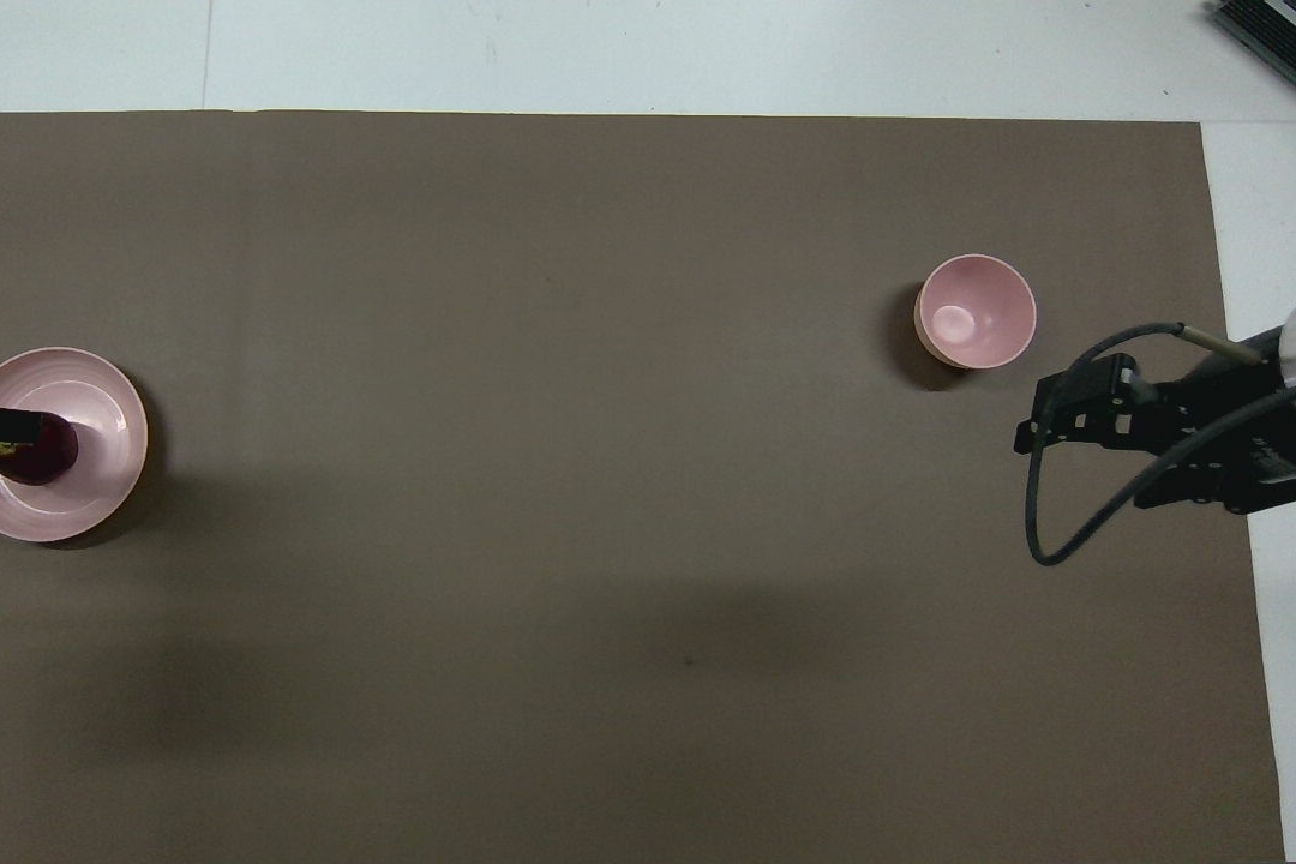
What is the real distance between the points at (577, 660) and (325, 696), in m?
0.26
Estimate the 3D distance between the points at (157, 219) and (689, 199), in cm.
58.9
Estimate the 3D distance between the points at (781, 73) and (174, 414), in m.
0.78
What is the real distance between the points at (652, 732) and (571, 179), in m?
0.60
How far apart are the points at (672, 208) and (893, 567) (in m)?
0.46
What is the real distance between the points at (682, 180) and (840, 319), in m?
0.23
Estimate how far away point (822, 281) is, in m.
0.91
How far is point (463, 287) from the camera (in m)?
0.90
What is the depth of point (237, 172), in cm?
92.2
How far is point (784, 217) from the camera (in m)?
0.92
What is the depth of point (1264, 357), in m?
0.39
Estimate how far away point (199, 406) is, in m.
0.88
